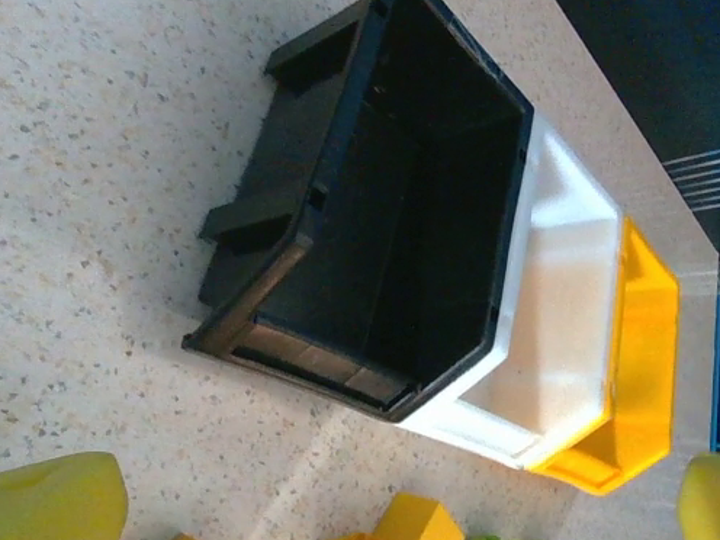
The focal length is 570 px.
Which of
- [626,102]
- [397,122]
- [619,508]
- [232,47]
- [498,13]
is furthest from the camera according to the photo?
[626,102]

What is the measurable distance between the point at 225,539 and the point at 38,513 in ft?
0.633

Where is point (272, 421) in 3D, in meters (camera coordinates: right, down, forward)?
(-0.041, 0.072, 0.268)

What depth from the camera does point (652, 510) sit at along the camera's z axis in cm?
56.1

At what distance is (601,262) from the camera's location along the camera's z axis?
0.364m

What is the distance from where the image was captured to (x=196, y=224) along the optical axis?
0.252 meters

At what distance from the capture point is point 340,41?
240 mm

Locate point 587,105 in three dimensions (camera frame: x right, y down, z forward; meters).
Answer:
(0.222, -0.161, 0.539)

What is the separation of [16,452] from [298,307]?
0.129 meters

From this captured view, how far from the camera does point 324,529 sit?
11.13 inches

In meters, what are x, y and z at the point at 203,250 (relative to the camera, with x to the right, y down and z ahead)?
(-0.068, -0.009, 0.253)

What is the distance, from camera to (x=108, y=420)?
220 mm

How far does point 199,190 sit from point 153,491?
12.7 cm

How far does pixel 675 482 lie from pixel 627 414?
26.8 centimetres

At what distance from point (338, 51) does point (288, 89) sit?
42 mm

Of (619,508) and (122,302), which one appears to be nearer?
(122,302)

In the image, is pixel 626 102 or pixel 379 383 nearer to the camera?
pixel 379 383

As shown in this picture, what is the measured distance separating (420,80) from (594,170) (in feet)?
1.017

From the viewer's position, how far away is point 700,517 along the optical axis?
3.30 inches

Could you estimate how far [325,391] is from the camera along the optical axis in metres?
0.253

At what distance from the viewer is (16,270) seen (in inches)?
8.04

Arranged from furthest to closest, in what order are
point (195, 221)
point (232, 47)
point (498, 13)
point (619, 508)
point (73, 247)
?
point (619, 508) > point (498, 13) > point (232, 47) > point (195, 221) > point (73, 247)

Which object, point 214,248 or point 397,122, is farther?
point 397,122
